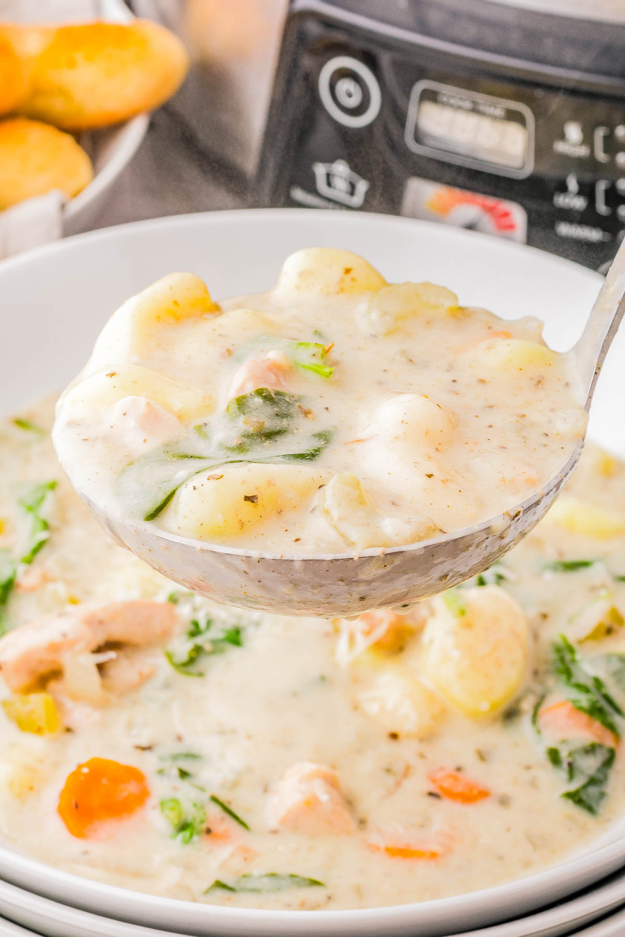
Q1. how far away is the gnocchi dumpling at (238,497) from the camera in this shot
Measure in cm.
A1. The gnocchi dumpling at (238,497) sits about 27.0 centimeters away.

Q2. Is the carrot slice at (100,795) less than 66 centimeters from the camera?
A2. yes

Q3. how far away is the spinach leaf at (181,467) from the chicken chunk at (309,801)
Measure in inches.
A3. Best guess: 2.9 inches.

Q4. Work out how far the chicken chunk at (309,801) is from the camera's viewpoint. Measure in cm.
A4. Roughly 30.8 centimeters.

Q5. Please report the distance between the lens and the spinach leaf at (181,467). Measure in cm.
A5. I'd estimate 28.3 centimeters.

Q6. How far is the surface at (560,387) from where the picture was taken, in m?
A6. Somewhere near 0.310 meters.

